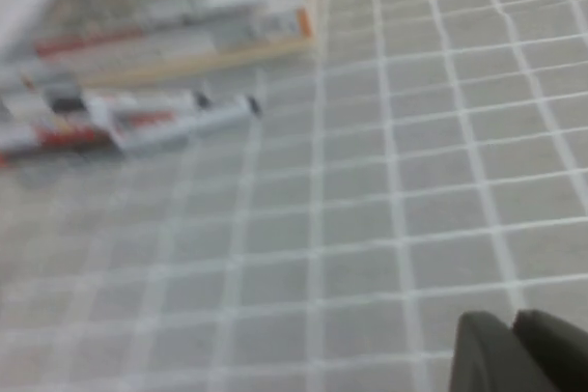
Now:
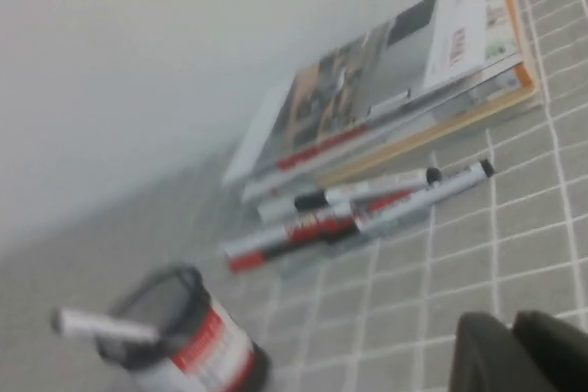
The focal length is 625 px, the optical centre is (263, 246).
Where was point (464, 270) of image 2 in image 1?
[214, 203]
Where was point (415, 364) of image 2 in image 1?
[148, 292]
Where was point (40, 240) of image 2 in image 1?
out of view
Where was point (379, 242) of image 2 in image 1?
[136, 163]
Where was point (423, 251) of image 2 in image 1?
[179, 179]
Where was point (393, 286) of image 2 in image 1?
[142, 210]
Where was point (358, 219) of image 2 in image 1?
[117, 134]
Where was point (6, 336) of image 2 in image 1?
out of view
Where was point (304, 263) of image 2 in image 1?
[50, 174]
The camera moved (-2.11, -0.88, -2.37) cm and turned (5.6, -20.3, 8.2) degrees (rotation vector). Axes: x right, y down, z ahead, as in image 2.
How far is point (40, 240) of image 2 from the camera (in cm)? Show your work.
In image 1: out of view, so can't triangulate
Depth by eye ≈ 103.4 cm
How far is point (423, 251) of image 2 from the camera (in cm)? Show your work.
In image 1: (179, 179)
Lens distortion: small
Without the rotation = (179, 179) rotated by (-5.6, 20.3, -8.2) degrees = (398, 237)
Disparity in x = 398 − 423 = -25 px
Pixels from centre = 398 − 263 = 135 px
Depth = (focal length × move right − pixels from centre × move ahead) / disparity = (625 × (-2.11) − 135 × (-2.37)) / (-25) = (-1318.75 − (-319.95)) / (-25) = -998.8 / (-25) = 40.0 cm
